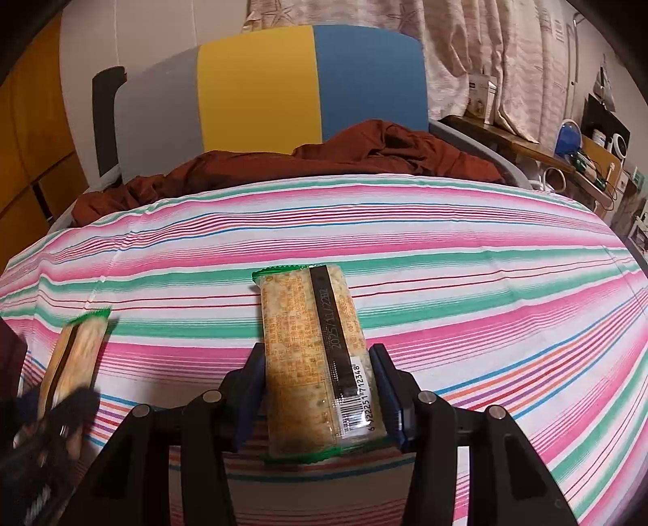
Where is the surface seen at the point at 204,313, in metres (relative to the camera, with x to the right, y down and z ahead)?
(-0.072, 0.020, 0.145)

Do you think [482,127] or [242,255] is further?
[482,127]

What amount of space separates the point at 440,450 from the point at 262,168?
12.72 inches

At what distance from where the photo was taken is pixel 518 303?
0.14 metres

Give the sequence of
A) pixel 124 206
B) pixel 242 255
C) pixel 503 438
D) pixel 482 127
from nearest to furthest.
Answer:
1. pixel 503 438
2. pixel 242 255
3. pixel 124 206
4. pixel 482 127

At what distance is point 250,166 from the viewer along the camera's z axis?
0.28 meters

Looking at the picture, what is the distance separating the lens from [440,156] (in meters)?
0.44

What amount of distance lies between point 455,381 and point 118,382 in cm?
19.8

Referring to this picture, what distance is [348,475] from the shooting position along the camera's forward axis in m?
0.08

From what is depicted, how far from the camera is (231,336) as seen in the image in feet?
0.44

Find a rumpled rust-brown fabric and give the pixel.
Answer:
(364, 153)

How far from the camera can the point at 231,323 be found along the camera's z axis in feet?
0.46

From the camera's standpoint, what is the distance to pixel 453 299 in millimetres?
148

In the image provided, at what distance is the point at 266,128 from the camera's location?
2.110 ft

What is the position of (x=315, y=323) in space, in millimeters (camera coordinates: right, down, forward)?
(-1, 20, 118)

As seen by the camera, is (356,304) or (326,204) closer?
(356,304)

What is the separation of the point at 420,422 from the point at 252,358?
0.07 meters

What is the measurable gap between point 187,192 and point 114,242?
12.0 cm
